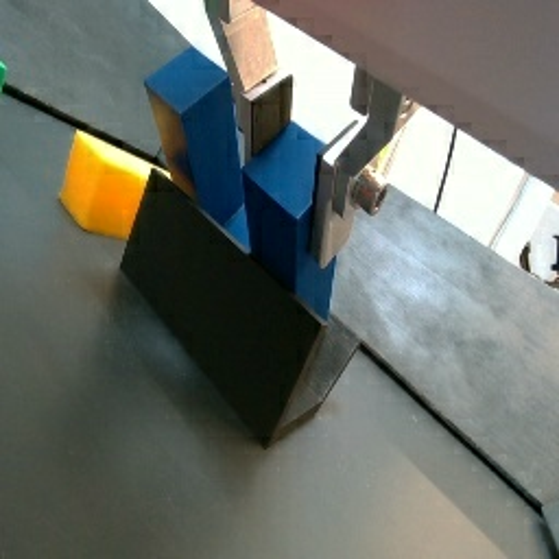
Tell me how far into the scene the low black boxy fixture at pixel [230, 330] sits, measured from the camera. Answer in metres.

0.16 m.

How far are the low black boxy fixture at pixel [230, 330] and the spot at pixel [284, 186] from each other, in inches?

2 in.

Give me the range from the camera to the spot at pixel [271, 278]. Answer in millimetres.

150 mm.

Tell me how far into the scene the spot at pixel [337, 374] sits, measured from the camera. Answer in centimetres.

20 cm.

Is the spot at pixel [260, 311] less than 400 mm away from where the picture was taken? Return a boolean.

True

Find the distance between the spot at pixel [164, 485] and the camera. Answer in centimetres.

11 cm.

